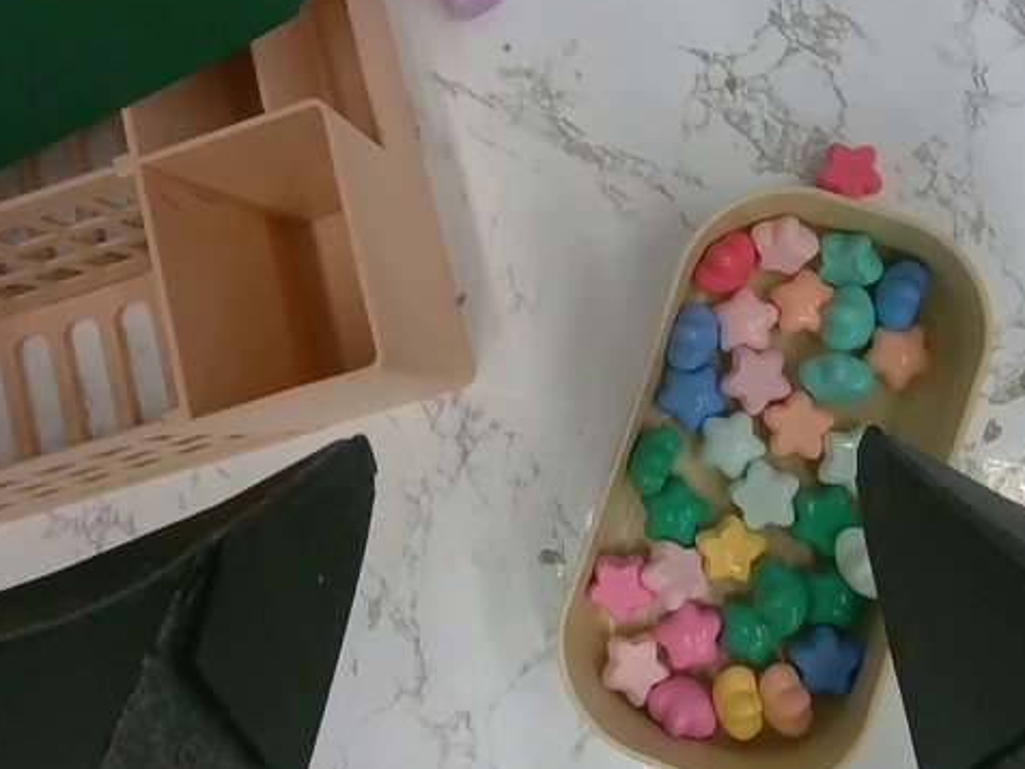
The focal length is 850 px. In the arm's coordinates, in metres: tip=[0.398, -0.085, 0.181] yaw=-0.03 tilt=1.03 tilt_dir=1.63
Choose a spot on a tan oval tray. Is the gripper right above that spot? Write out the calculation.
Tan oval tray: at (769, 767)
Where the gripper would land: (685, 466)
Error right in the image ≈ 0.027 m
Error up in the image ≈ -0.096 m
Image right, in the arm's axes = (cos(yaw), sin(yaw)) = (cos(-0.03), sin(-0.03)) = (1.000, -0.030)
Image up, in the arm's axes = (-sin(yaw), cos(yaw)) = (0.030, 1.000)
Move = error right × image right + error up × image up = 0.027 × (1.000, -0.030) + (-0.096) × (0.030, 1.000) = (0.024, -0.097) m
Target = tip + move = (0.398, -0.085) + (0.024, -0.097) = (0.422, -0.182) m
Length of the move = √(0.024² + (-0.097)²) = 0.100 m
Lined up (within 0.02 m)? 0.100 ≥ 0.02, so no
